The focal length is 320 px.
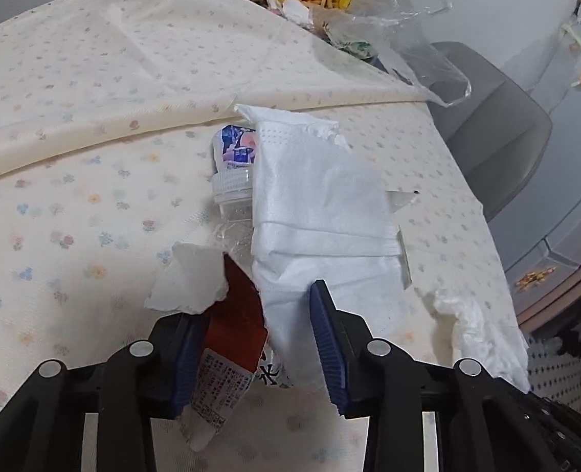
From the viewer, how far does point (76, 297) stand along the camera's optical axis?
0.389 ft

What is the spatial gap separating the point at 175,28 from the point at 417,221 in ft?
1.240

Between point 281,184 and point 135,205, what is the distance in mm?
90

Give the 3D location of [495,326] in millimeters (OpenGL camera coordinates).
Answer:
(176, -80, -219)

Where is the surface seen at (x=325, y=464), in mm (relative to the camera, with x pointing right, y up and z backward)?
(19, -106, -118)

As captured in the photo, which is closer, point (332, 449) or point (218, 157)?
point (332, 449)

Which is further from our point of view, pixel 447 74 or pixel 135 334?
pixel 447 74

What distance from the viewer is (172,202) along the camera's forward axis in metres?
0.172

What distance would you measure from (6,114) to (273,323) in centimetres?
24.1

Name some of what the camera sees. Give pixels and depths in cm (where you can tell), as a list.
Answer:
- red wrapper (230, 344): 10.4 cm
- white face mask (320, 216): 13.5 cm
- flowered tablecloth (3, 242): 11.2 cm
- torn tissue (190, 283)
- crushed plastic bottle (230, 180)

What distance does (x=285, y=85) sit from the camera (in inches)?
11.66

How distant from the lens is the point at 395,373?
0.233 feet

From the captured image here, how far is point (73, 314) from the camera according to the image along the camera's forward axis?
114mm

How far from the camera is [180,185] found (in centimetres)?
18.2

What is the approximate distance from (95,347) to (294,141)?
0.417 ft

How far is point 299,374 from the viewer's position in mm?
114

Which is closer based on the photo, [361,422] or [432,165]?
[361,422]

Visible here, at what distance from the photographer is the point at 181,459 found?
98 mm
